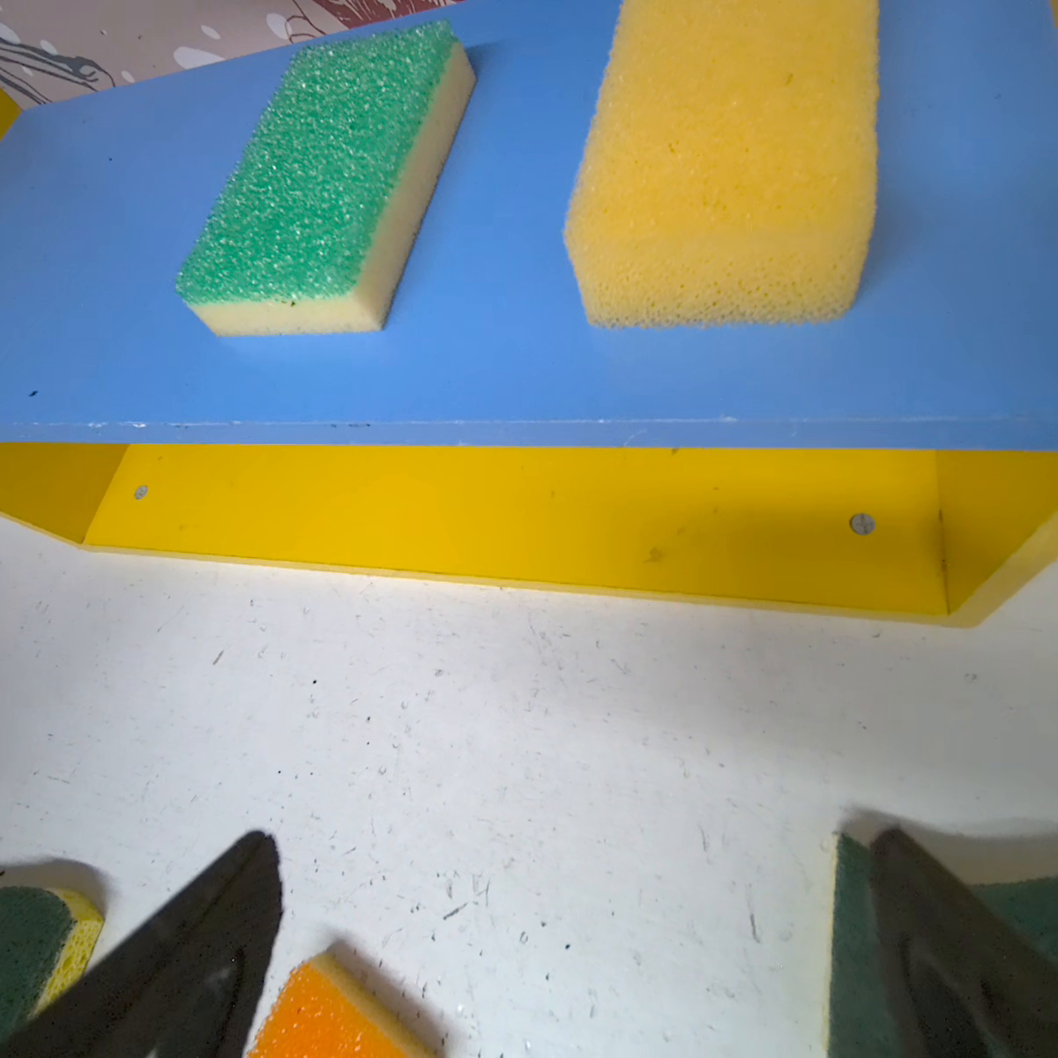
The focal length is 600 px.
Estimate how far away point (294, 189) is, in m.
0.196
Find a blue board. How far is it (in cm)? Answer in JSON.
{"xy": [33, 336], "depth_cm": 24.2}
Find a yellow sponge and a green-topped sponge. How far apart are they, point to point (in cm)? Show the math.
Yellow sponge: pixel (727, 178), depth ≈ 14.1 cm
Green-topped sponge: pixel (298, 258), depth ≈ 18.1 cm
Offset in the image plane ≈ 12.1 cm
Depth offset = 18.1 - 14.1 = 4.0 cm
Distance = √(offset in the image plane² + depth offset²) = √(12.1² + 4.0²) = 12.7 cm
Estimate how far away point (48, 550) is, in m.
0.402
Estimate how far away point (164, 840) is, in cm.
29.5
